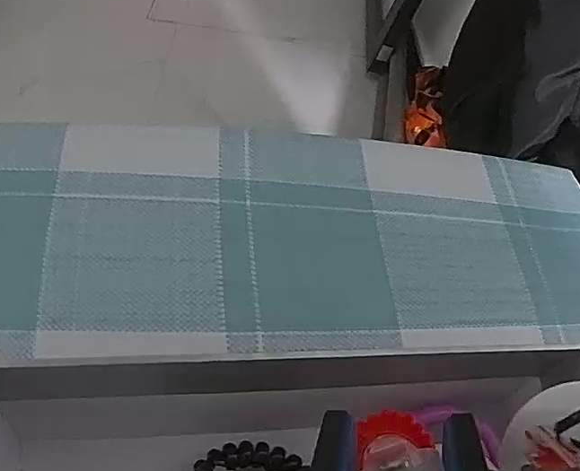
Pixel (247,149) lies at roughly 25.4 cm from the camera.
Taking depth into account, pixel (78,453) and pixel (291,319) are 9.4 cm apart.
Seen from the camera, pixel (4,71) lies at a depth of 84.5 cm.
